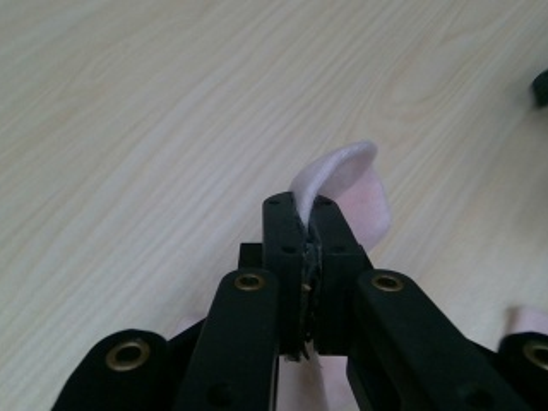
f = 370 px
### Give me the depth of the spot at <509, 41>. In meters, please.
I'd say 0.264 meters.

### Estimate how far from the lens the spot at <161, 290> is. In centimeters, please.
The spot at <161, 290> sits about 18.8 centimeters away.

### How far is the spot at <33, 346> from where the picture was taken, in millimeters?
Roughly 175 millimeters.

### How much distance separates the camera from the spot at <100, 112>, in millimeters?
Roughly 235 millimeters from the viewpoint.

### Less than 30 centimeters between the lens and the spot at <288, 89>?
Yes

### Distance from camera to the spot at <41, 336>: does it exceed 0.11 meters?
Yes

